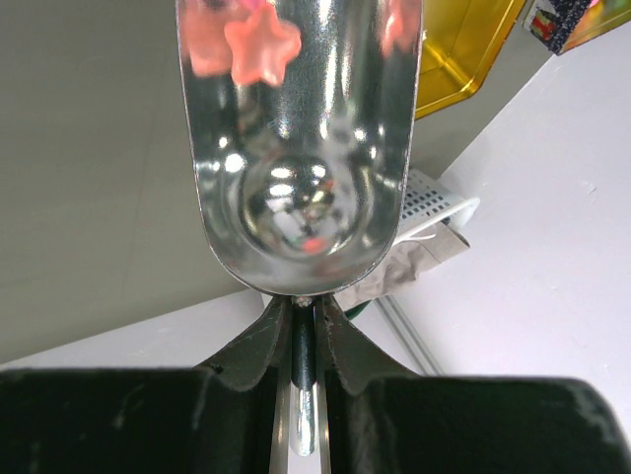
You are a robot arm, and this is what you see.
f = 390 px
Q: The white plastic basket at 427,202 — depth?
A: 0.530m.
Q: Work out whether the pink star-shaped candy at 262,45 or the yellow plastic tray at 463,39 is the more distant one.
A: The yellow plastic tray.
